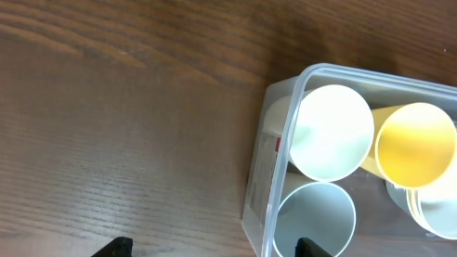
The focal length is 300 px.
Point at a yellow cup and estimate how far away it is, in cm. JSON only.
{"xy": [409, 159], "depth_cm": 27.9}
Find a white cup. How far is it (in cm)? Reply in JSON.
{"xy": [316, 211], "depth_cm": 29.6}
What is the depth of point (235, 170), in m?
0.326
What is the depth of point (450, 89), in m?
0.241
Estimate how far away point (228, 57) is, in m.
0.305
